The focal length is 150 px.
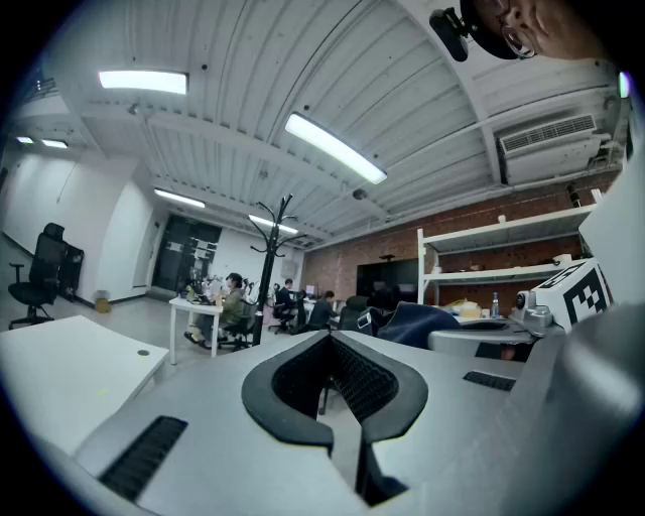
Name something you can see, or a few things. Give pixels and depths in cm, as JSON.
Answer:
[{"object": "coat rack", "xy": [269, 264], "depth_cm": 90.6}, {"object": "cap", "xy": [413, 320], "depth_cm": 16.7}]

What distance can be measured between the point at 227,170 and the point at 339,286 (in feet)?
11.239

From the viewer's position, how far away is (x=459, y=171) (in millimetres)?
1599

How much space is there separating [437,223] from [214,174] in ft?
13.448

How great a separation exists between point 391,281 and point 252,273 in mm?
4220

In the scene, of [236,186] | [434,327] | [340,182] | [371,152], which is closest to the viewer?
[434,327]

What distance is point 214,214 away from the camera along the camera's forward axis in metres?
3.543

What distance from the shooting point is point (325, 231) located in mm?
4573

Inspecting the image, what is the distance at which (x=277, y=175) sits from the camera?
2.383 m

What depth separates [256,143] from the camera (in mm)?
1621

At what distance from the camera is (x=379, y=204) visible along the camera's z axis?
284.3 centimetres

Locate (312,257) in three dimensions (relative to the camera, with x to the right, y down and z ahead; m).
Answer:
(-0.502, 0.015, 5.167)

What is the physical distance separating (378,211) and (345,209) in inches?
28.30

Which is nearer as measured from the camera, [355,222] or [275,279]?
[355,222]

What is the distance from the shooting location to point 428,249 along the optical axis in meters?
2.133

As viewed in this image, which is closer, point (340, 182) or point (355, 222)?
point (340, 182)

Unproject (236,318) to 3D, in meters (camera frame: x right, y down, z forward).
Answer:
(-1.279, 0.870, 1.865)

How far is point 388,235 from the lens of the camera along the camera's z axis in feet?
9.433
